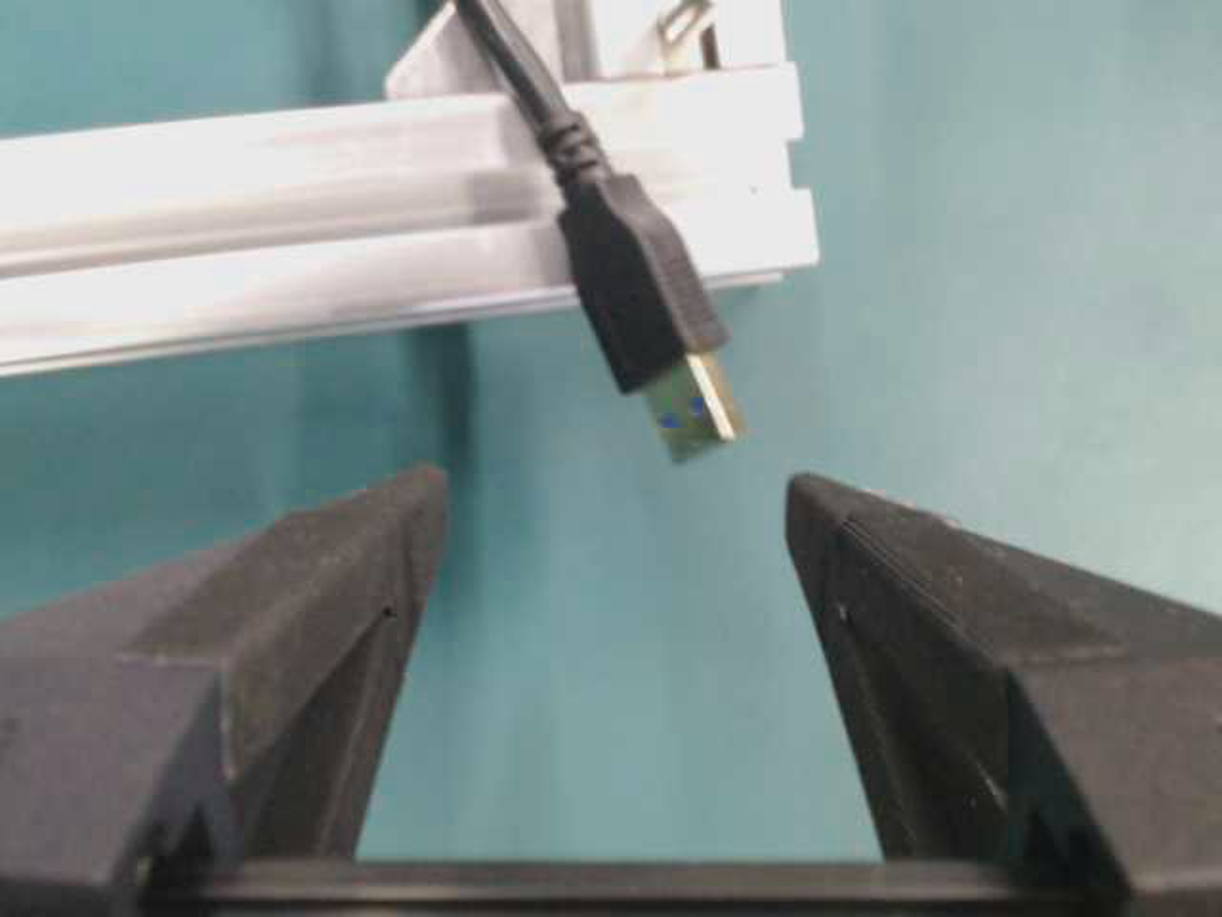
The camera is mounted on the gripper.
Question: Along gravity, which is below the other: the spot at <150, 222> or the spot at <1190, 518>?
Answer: spot at <1190, 518>

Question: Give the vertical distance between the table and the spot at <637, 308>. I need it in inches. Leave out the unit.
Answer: 1.9

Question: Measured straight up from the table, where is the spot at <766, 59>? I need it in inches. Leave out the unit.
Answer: 1.1

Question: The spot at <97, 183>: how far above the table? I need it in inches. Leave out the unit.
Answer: 0.9

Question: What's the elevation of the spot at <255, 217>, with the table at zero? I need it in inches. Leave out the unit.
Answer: 0.9

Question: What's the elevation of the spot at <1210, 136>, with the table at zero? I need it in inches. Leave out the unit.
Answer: 0.0

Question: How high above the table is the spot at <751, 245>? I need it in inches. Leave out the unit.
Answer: 1.0

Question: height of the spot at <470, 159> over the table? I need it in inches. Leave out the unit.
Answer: 1.0

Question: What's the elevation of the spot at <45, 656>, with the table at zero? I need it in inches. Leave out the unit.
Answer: 5.2

